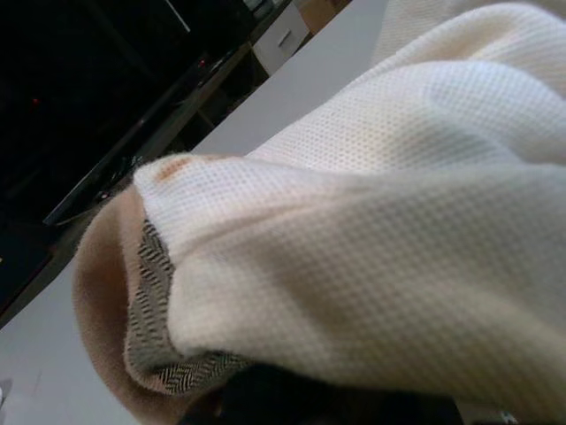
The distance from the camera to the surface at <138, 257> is 7.0 cm.
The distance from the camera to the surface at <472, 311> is 5.1 cm.
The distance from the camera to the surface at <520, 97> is 6.4 cm.
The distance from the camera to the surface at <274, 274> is 5.5 cm.
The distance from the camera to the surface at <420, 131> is 6.0 cm.
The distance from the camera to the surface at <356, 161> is 6.1 cm.
